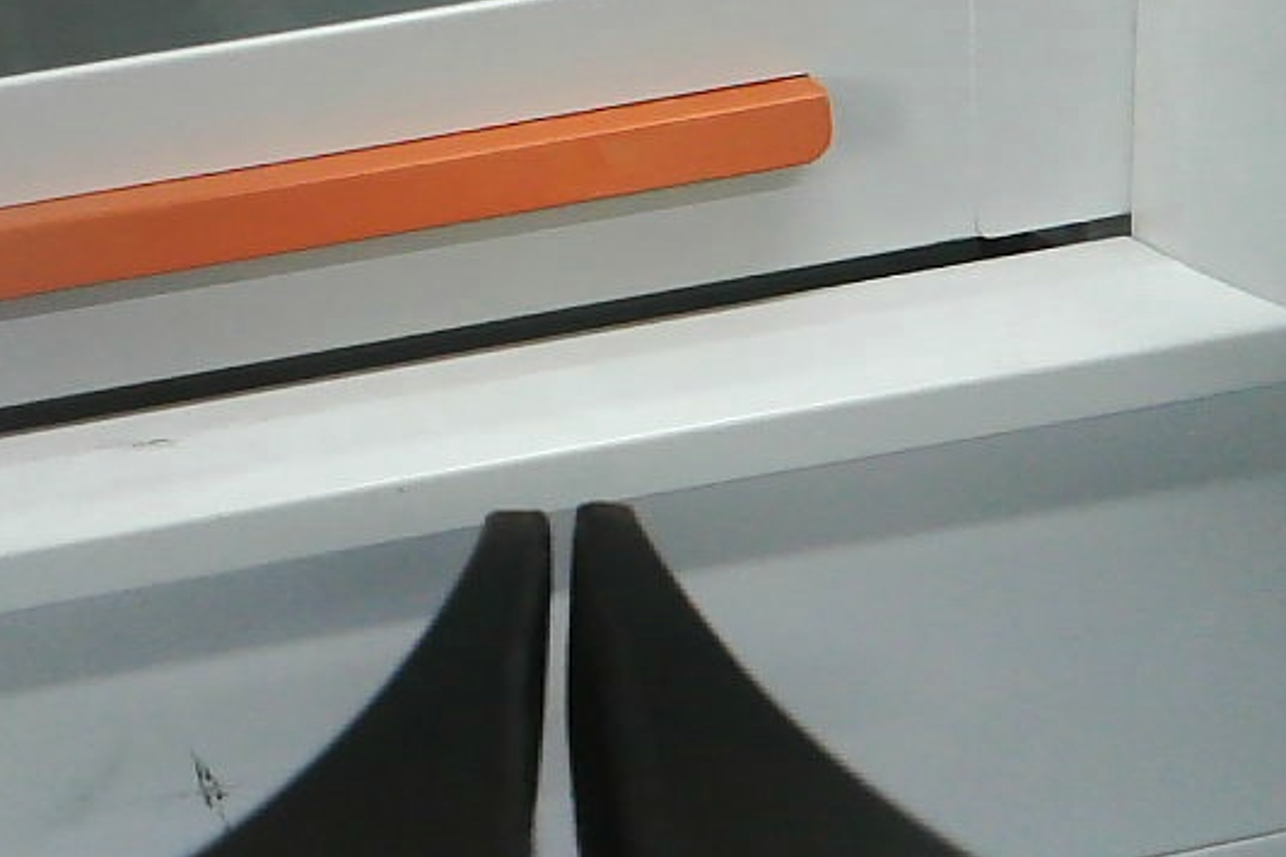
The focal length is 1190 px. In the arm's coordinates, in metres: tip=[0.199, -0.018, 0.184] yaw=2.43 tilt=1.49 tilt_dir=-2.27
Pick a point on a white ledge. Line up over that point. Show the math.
White ledge: at (988, 348)
Where the gripper would land: (560, 599)
Gap right in the picture ~ 0.120 m
Gap up in the picture ~ 0.227 m
Picture right, in the arm's axes = (cos(yaw), sin(yaw)) = (cos(2.43), sin(2.43)) = (-0.757, 0.653)
Picture up, in the arm's axes = (-sin(yaw), cos(yaw)) = (-0.653, -0.757)
Move = gap right * picture right + gap up * picture up = 0.120 * (-0.757, 0.653) + 0.227 * (-0.653, -0.757) = (-0.239, -0.093) m
Goal = tip + move = (0.199, -0.018) + (-0.239, -0.093) = (-0.040, -0.111) m
Length of the move = sqrt((-0.239)**2 + (-0.093)**2) = 0.256 m
Lined up already (within 0.02 m)? 0.256 >= 0.02, so no
